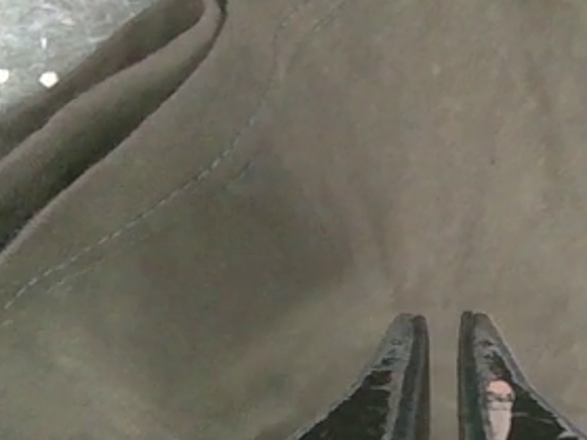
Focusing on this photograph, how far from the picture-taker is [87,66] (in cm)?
16.4

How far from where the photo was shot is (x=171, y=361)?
6.84 inches

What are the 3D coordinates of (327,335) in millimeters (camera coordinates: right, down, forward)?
(7, 23, 180)

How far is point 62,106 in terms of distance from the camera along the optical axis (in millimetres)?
166

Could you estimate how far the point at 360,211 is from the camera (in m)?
0.174

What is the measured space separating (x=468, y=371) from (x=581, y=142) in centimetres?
7.9

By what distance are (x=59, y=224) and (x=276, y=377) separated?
0.166 ft

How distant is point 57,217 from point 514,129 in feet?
0.277

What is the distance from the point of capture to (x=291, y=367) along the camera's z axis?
0.591 ft

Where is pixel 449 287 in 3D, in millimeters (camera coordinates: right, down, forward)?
(32, 14, 182)

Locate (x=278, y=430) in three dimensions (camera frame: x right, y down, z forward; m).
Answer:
(-0.002, 0.042, 0.185)

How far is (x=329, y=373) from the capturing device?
0.183 m

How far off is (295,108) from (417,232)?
0.113ft

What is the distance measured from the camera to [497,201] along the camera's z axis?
17.8 centimetres

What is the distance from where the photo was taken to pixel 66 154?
0.518 ft

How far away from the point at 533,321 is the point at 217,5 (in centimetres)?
8.9

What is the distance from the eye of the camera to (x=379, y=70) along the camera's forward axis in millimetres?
168

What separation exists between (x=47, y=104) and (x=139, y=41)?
0.019m
